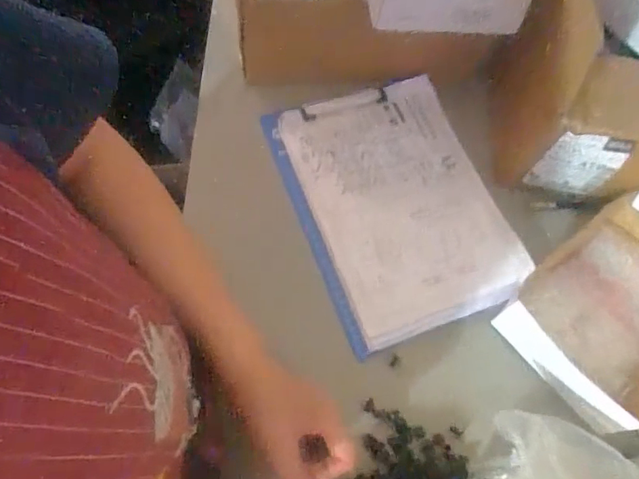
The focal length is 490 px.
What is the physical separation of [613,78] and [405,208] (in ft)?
0.893

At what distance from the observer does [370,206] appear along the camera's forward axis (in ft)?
1.856

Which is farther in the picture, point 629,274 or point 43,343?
point 629,274

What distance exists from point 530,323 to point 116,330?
1.338ft

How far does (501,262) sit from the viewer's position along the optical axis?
1.771 ft

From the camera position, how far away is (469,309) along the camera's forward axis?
20.69 inches

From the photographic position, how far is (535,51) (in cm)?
57.8

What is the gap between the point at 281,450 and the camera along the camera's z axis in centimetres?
38.9

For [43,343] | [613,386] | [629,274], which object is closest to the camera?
[43,343]

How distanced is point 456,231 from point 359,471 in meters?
0.278

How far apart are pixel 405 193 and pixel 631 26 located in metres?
0.294

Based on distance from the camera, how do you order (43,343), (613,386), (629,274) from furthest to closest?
(629,274) → (613,386) → (43,343)

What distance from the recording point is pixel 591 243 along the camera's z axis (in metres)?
0.559

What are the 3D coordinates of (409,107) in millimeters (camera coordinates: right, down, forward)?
(115, -167, 616)

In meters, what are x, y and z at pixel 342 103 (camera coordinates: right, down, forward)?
(0.029, -0.170, 0.606)

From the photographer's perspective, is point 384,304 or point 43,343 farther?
point 384,304

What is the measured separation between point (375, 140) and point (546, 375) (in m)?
0.323

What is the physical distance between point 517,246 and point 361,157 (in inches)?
8.09

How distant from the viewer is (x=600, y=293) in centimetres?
54.0

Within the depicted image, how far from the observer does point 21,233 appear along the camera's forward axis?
0.195m

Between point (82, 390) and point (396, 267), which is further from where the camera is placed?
point (396, 267)

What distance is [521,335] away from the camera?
50.2cm

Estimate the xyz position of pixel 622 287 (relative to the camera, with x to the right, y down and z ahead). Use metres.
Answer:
(0.342, 0.055, 0.547)
